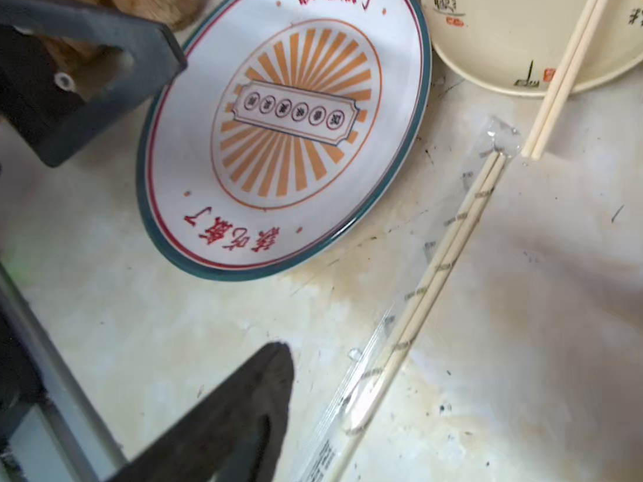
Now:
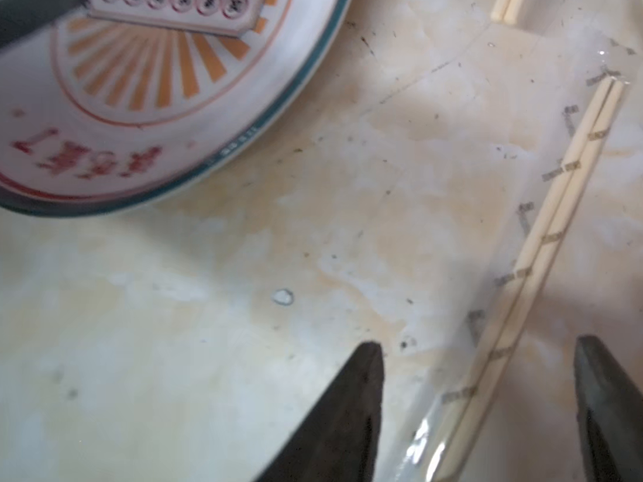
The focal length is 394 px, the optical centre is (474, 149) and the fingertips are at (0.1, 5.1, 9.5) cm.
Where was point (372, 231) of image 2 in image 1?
[424, 311]
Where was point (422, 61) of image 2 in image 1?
[470, 173]
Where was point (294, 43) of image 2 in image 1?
[380, 154]
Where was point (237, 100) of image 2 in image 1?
[334, 197]
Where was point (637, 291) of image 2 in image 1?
[633, 390]
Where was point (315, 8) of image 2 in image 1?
[395, 126]
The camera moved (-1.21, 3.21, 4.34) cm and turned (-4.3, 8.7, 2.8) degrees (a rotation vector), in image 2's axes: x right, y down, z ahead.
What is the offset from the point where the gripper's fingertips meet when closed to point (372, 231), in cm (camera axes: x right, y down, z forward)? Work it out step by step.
In image 1: (424, 311)
Lens distortion: small, but non-square pixels can throw off triangulation
Depth ≈ 14.9 cm
Right of the camera ≈ -3.9 cm
Down from the camera ≈ 2.9 cm
Offset = (right, down, depth) - fingertips = (-3.9, 2.9, 14.9) - (0.1, 5.1, 9.5) = (-4.0, -2.2, 5.4) cm
Is that point where the fingertips would close? no
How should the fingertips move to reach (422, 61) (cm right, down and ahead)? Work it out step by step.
In image 1: (470, 173)
Lens distortion: small, but non-square pixels can throw off triangulation
Depth ≈ 16.6 cm
Right of the camera ≈ -2.2 cm
Down from the camera ≈ -3.5 cm
Offset = (right, down, depth) - fingertips = (-2.2, -3.5, 16.6) - (0.1, 5.1, 9.5) = (-2.3, -8.6, 7.1) cm
Is that point where the fingertips would close? no
